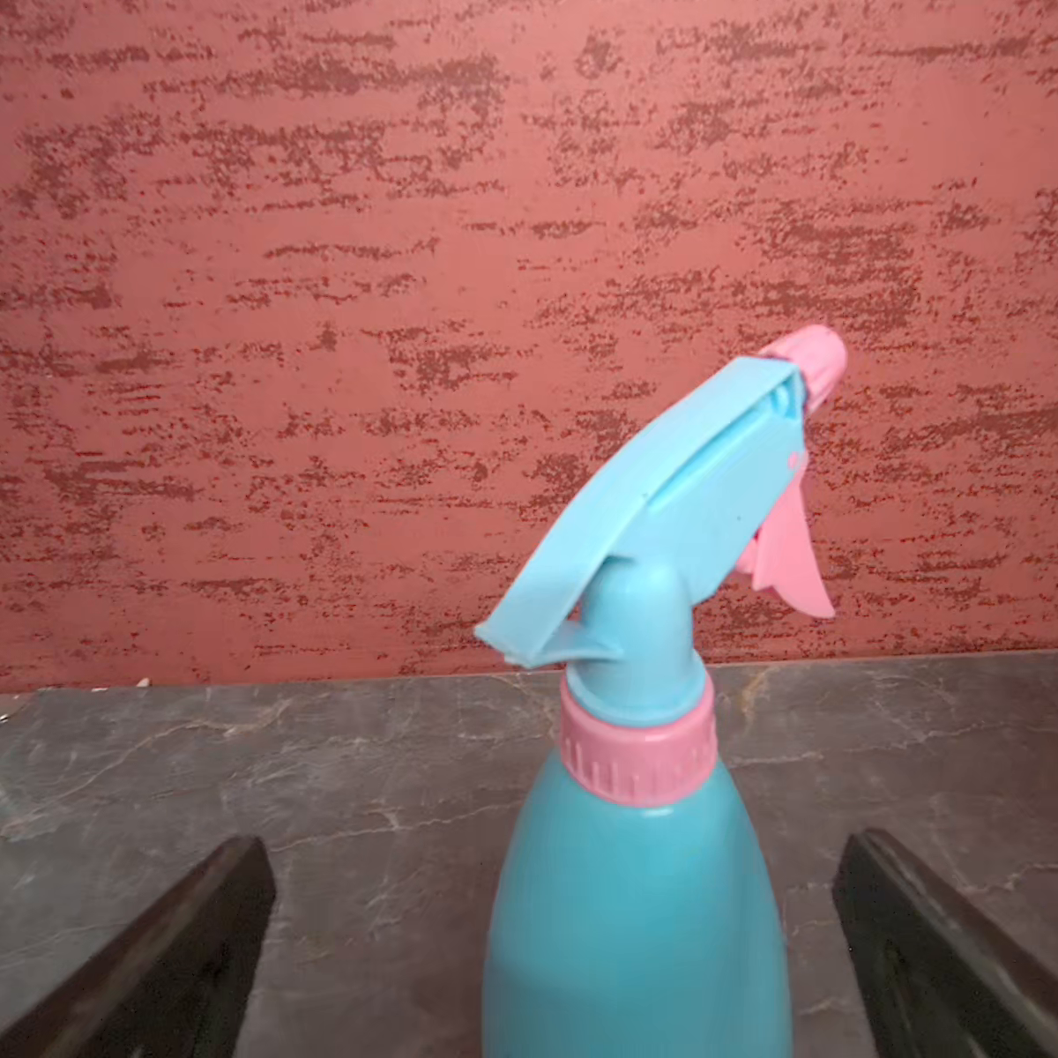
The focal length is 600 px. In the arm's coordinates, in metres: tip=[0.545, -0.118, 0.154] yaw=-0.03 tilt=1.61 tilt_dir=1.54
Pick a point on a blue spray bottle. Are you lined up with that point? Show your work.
Blue spray bottle: at (634, 960)
Going straight down, the gripper lands at: (563, 1028)
Offset right in the picture ≈ 0.013 m
Offset up in the picture ≈ 0.004 m
Picture right, in the arm's axes = (cos(yaw), sin(yaw)) = (cos(-0.03), sin(-0.03)) = (1.000, -0.030)
Picture up, in the arm's axes = (-sin(yaw), cos(yaw)) = (0.030, 1.000)
Move = offset right × picture right + offset up × picture up = 0.013 × (1.000, -0.030) + 0.004 × (0.030, 1.000) = (0.013, 0.004) m
New position = tip + move = (0.545, -0.118) + (0.013, 0.004) = (0.558, -0.114) m
Distance to move = √(0.013² + 0.004²) = 0.014 m
Lined up (within 0.02 m)? 0.014 < 0.02, so yes
